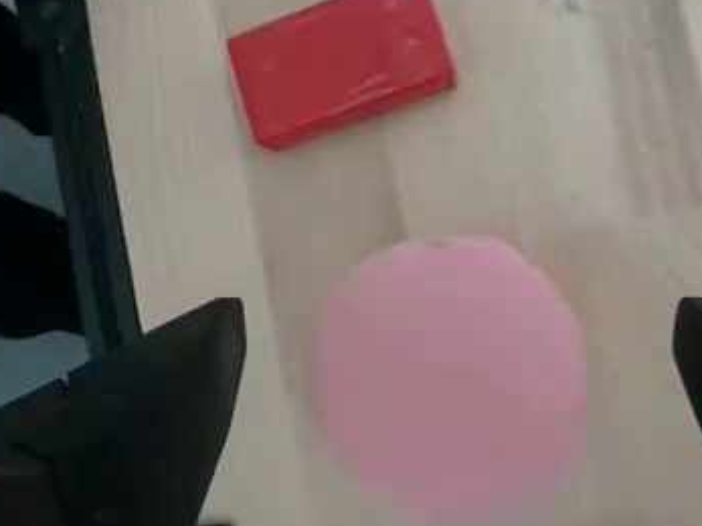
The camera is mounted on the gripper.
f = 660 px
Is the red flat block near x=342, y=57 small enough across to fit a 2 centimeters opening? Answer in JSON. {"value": false}
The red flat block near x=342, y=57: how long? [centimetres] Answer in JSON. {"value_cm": 6.1}
